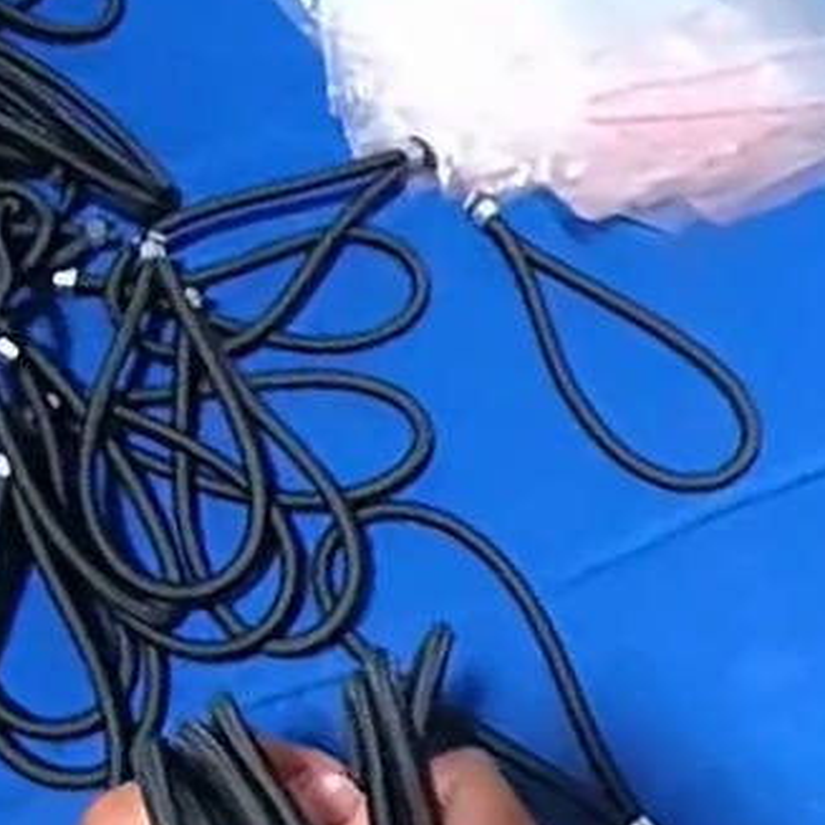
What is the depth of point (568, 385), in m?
0.617
